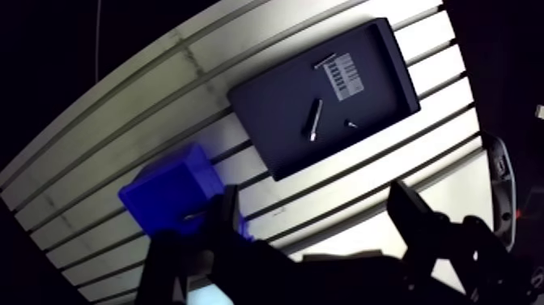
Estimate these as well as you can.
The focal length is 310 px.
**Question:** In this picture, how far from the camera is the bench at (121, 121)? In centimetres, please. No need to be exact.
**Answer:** roughly 39 centimeters

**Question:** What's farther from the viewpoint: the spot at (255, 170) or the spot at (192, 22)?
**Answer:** the spot at (255, 170)

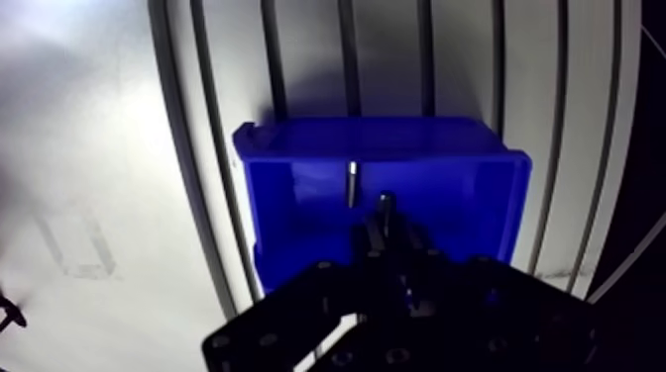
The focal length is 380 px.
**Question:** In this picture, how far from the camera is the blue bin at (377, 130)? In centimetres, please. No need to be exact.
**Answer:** roughly 22 centimeters

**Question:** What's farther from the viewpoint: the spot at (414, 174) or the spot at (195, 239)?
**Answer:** the spot at (195, 239)

